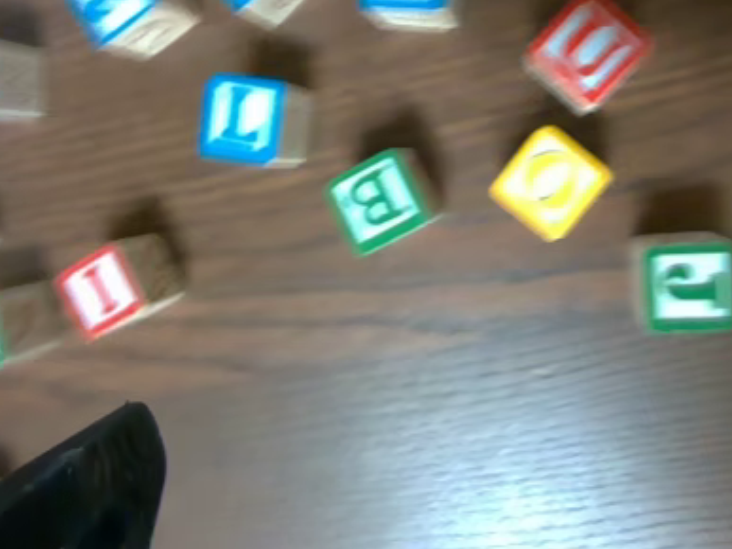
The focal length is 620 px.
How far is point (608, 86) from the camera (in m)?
0.207
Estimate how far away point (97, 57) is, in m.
0.270
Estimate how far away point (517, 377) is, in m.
0.251
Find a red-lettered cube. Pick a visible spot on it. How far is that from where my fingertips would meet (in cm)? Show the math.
Where the fingertips would meet: at (450, 438), depth ≈ 9.5 cm
Red-lettered cube: at (591, 48), depth ≈ 20.8 cm
Forward = object depth - fingertip depth = 20.8 - 9.5 = 11.3 cm
Right of the fingertips ≈ 4.7 cm
Down from the fingertips ≈ -9.1 cm
Distance = √(forward² + right² + down²) = √(11.3² + 4.7² + (-9.1)²) = 15.3 cm
